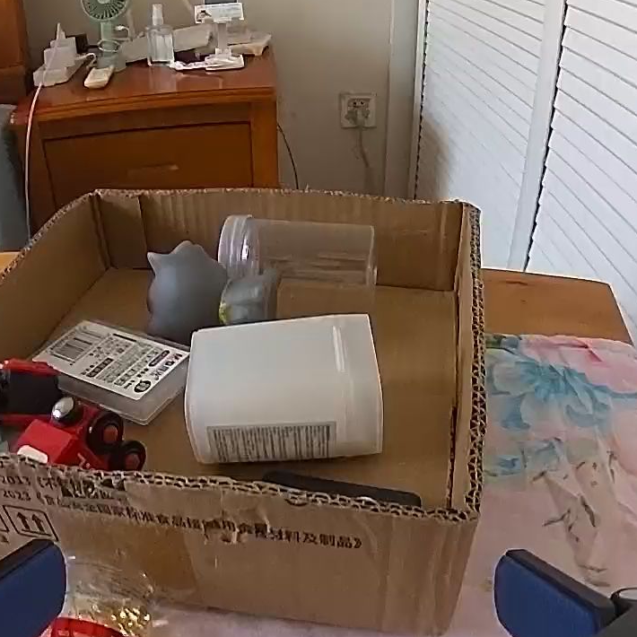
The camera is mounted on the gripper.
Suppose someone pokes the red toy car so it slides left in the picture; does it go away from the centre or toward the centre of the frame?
Away from the centre

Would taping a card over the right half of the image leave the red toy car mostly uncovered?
Yes

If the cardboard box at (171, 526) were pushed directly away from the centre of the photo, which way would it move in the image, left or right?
Left

